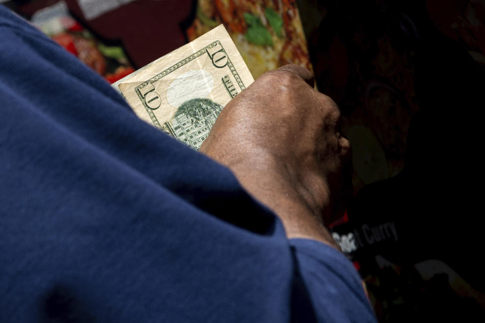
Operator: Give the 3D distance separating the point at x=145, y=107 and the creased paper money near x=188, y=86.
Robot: 0.03 metres
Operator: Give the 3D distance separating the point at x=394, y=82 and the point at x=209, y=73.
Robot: 0.12 metres
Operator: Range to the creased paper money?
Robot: That's 0.36 metres.
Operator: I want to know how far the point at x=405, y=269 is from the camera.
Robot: 0.46 metres, roughly.
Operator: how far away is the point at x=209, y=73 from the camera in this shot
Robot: I'd estimate 0.36 metres.
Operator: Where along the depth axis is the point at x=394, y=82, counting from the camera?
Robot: About 0.40 metres from the camera.
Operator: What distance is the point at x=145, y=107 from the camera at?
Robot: About 0.36 metres.
